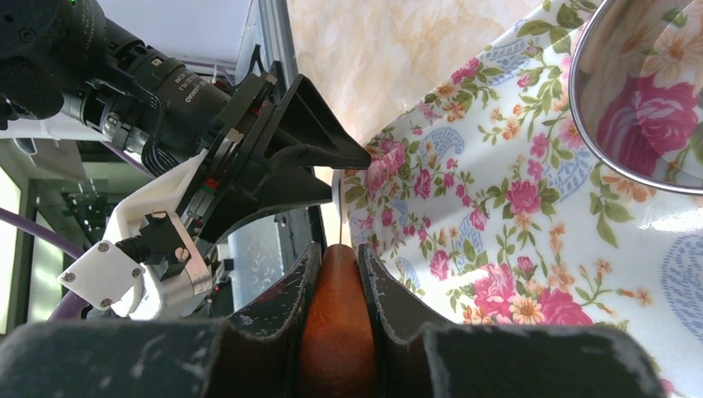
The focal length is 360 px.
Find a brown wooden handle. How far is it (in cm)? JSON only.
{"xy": [337, 351], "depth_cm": 6.5}
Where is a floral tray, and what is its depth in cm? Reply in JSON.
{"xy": [526, 240], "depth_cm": 17.1}
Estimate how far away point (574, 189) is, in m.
0.150
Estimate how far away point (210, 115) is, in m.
0.194
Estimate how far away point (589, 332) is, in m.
0.034
